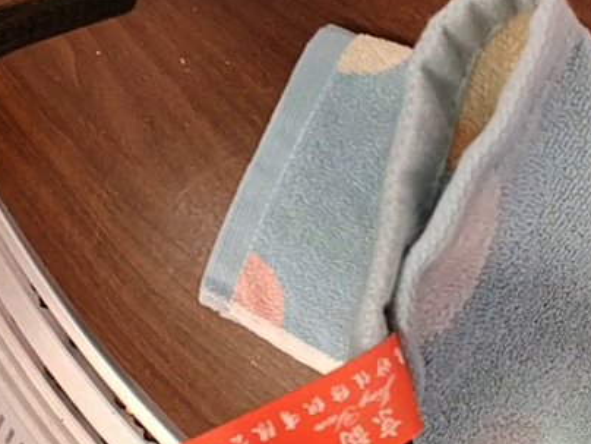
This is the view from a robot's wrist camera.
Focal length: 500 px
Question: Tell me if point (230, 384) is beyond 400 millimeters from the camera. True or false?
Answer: false

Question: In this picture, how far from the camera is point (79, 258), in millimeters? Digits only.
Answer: 240

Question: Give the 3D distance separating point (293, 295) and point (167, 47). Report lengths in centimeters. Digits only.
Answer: 12.9

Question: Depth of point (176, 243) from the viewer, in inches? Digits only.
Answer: 8.6

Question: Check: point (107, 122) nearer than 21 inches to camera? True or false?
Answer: true

